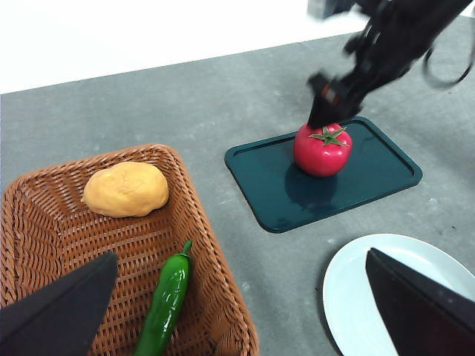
Input: The green pepper: lateral and vertical shift needed to align the TCP? In inches, please. A rough figure will do. Don't use digits.
Output: three inches left and six inches down
Input: To get my fingers lined up with the wicker basket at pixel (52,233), which way and how far do I move sideways? In inches, please. A rough figure will do. Don't use digits.
Output: nine inches left
Input: How far does the hand have to reach forward to get level with the green pepper? In inches, please. A rough figure will do. Don't use digits.
Output: seven inches
